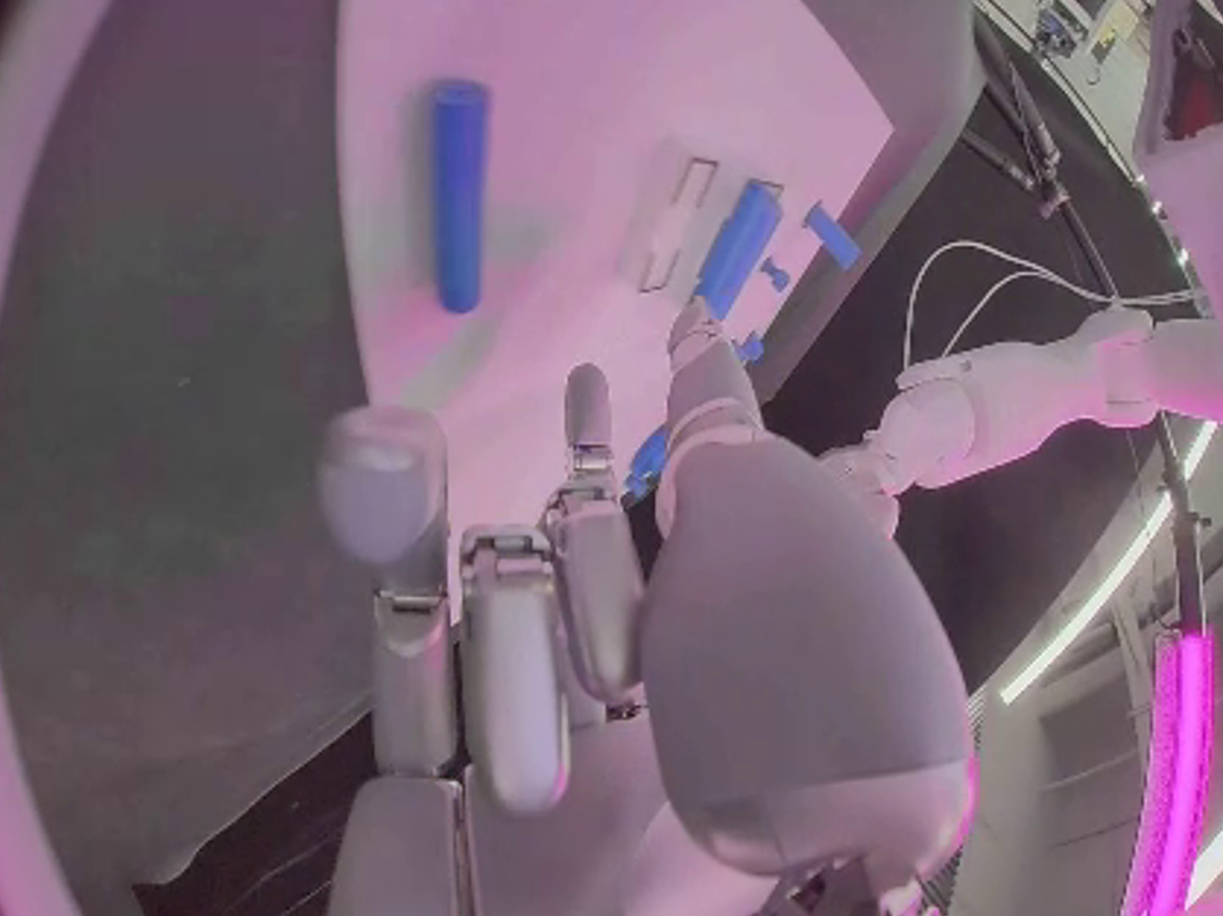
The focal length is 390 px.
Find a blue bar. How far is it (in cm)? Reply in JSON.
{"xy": [457, 191], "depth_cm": 7.3}
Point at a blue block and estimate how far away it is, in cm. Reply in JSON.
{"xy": [735, 244], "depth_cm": 16.8}
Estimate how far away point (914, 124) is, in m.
0.287
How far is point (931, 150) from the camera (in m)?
0.404
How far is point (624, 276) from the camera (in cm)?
16.7
